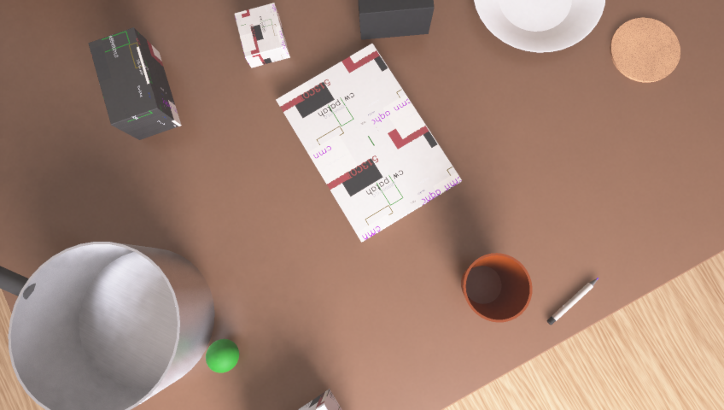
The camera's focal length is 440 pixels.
Prompt: How far from the point at (95,316) is the cup at (497,287) (cm)? Format: JSON
Response: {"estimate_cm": 56.1}

Prompt: What's the distance from my viewpoint to the ball at (222,355) (cm)? Format: JSON
Response: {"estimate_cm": 56.1}

Prompt: The cup at (497,287) — depth (cm)? Format: JSON
Response: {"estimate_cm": 59.8}

